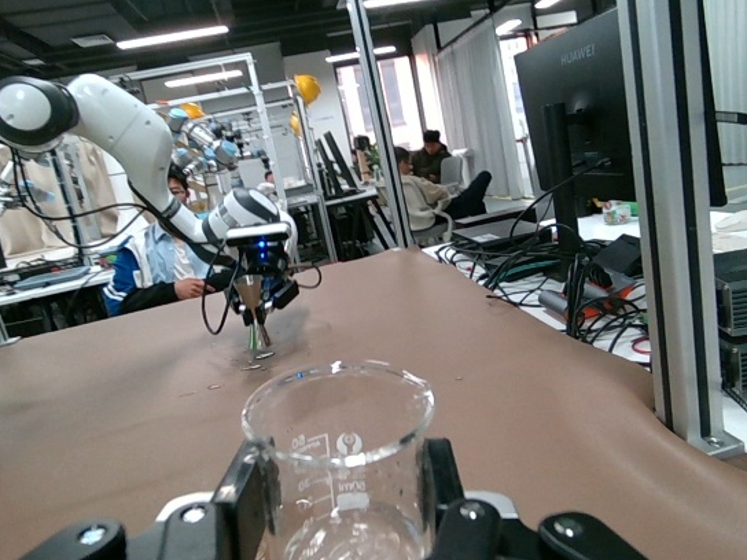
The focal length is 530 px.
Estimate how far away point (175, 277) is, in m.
2.189
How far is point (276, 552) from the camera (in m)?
0.141
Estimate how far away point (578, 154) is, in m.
1.026
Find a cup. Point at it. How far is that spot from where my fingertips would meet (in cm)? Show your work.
Where the fingertips would meet: pixel (348, 462), depth ≈ 16.4 cm
Cup: pixel (335, 431), depth ≈ 16.7 cm
Forward = object depth - fingertip depth = 16.7 - 16.4 = 0.3 cm
Right of the fingertips ≈ -0.4 cm
Down from the fingertips ≈ -0.9 cm
Total distance = sqrt(forward^2 + right^2 + down^2) = sqrt(0.3^2 + (-0.4)^2 + (-0.9)^2) = 1.0 cm
